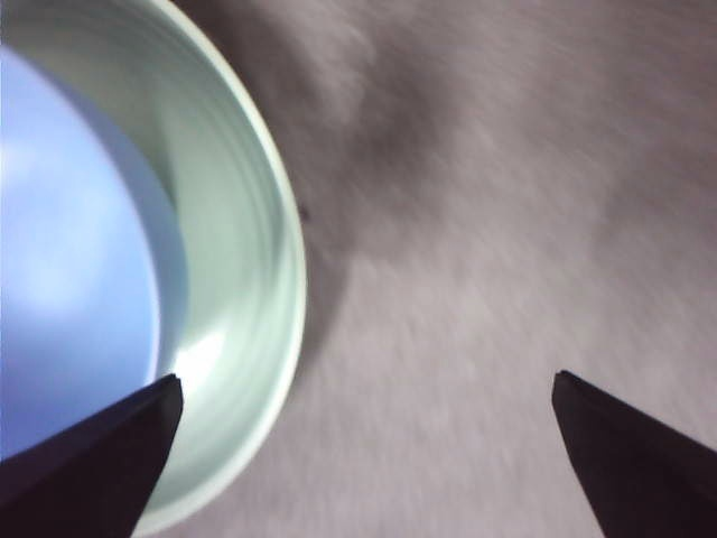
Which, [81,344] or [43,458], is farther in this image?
[81,344]

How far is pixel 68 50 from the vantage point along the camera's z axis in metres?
0.176

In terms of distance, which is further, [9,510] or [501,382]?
[501,382]

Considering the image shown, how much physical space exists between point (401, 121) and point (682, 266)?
104mm

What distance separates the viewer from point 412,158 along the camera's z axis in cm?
17.0

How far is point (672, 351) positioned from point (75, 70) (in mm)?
228

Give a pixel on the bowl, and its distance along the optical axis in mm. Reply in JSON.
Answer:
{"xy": [67, 248], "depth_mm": 186}

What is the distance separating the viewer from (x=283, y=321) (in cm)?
17.1

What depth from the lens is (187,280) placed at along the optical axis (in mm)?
181

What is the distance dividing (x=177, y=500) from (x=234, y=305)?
7.2 cm

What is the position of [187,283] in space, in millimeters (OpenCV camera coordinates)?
(-64, 6, 181)

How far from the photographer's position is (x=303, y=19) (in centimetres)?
16.6

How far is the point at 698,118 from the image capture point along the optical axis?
0.519 feet

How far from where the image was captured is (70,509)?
0.084 meters

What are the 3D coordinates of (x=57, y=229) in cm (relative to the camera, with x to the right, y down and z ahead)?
(-11.3, -1.4, 18.5)

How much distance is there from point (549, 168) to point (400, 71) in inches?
2.29

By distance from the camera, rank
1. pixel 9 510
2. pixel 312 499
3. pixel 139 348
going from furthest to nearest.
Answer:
pixel 312 499 → pixel 139 348 → pixel 9 510

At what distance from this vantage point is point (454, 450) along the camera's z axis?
7.44 inches
